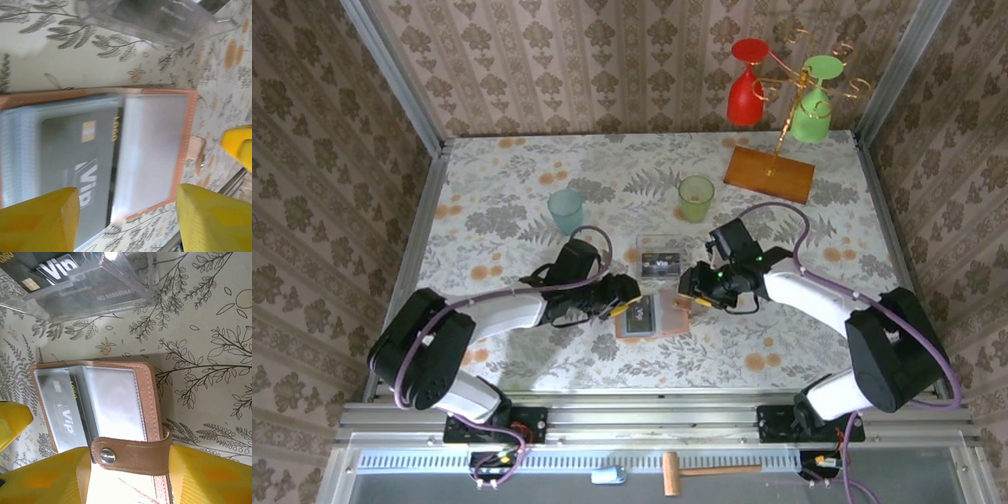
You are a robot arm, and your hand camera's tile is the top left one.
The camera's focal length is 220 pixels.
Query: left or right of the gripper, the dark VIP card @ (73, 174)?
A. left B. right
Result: A
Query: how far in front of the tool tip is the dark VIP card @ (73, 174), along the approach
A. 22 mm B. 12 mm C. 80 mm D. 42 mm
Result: A
